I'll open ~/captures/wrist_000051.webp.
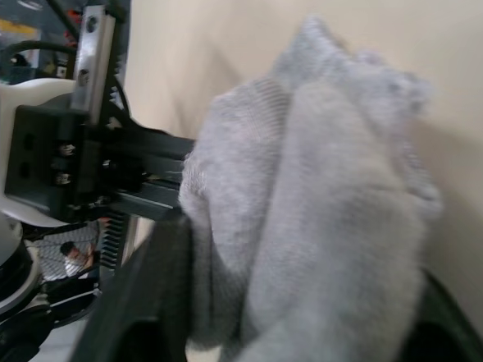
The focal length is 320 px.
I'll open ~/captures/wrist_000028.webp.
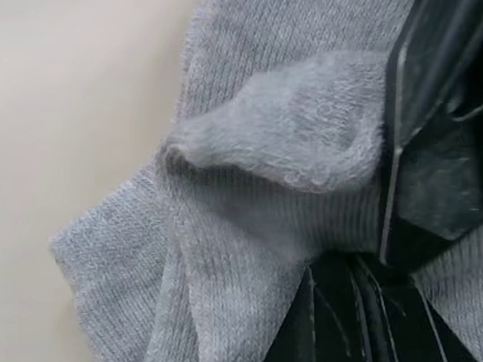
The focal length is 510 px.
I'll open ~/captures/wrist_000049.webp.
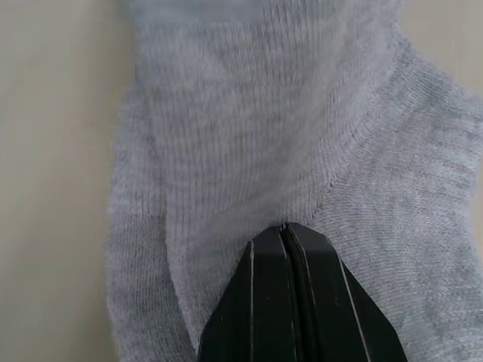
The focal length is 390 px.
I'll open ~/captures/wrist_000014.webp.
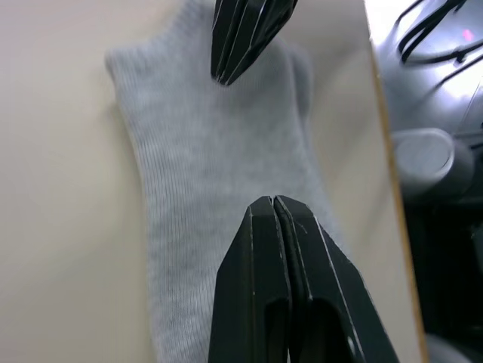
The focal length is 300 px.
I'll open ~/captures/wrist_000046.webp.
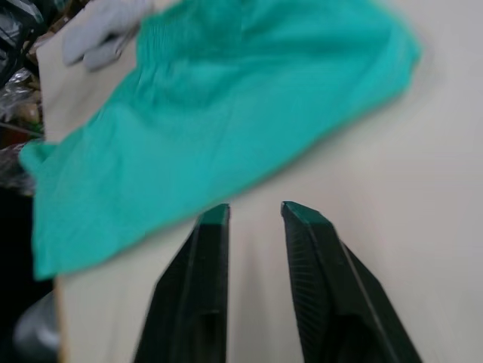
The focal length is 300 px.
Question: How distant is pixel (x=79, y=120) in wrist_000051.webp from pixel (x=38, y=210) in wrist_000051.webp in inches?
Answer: About 1.7 inches, straight-line.

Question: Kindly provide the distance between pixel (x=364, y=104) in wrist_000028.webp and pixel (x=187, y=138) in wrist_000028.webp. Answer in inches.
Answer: About 1.1 inches apart.

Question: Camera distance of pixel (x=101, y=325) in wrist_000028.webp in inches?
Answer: I'd estimate 3.6 inches.

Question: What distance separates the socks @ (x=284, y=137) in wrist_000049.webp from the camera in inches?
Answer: The depth is 3.4 inches.

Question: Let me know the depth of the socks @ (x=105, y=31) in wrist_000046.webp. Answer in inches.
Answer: I'd say 14.9 inches.

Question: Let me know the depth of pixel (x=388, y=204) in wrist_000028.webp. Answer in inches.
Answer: Roughly 3.0 inches from the viewpoint.

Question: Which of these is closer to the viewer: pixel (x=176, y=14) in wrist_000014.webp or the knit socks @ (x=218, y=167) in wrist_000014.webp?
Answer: The knit socks @ (x=218, y=167) in wrist_000014.webp is the nearer one.

